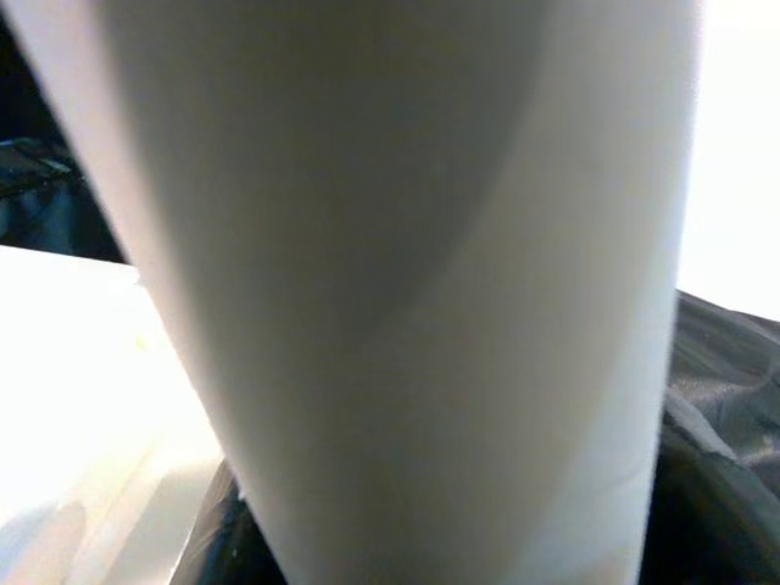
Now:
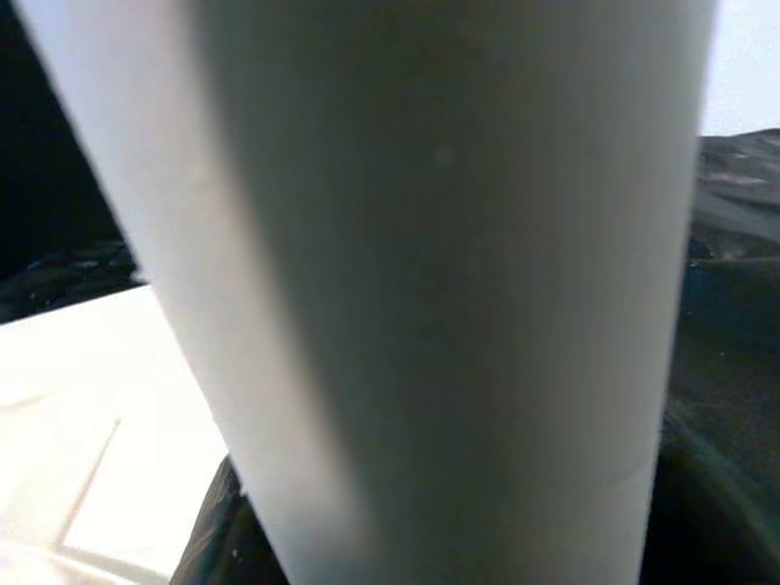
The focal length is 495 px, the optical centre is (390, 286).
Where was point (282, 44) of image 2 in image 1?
out of view
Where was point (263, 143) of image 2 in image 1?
out of view
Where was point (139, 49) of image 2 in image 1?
out of view
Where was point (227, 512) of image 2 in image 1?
on the gripper
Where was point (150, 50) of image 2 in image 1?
out of view
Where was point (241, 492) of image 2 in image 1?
on the gripper
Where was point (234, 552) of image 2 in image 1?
on the gripper
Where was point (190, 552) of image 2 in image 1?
on the gripper
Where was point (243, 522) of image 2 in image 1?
on the gripper
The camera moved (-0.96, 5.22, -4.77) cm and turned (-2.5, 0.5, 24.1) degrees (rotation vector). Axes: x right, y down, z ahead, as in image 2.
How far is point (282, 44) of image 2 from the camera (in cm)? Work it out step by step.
Match in image 1: out of view, so can't triangulate
Depth by eye ≈ 4.2 cm
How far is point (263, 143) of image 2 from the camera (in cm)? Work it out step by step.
Match in image 1: out of view, so can't triangulate
Depth by eye ≈ 4.5 cm
